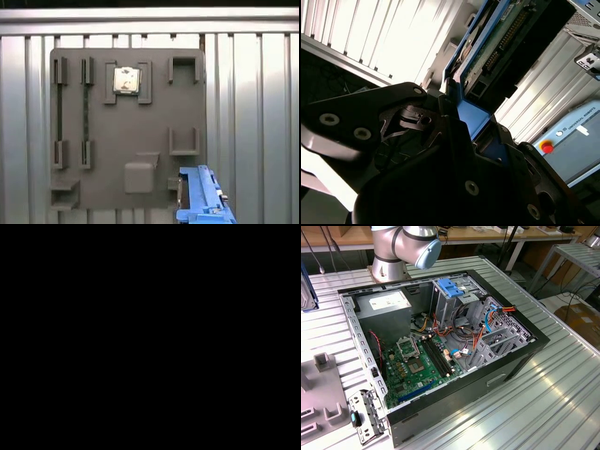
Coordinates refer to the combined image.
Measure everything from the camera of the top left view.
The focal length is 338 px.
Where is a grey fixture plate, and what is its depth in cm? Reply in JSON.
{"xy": [128, 125], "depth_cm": 45.3}
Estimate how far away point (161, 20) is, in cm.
46.0
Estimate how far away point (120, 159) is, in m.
0.454
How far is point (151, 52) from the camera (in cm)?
45.2
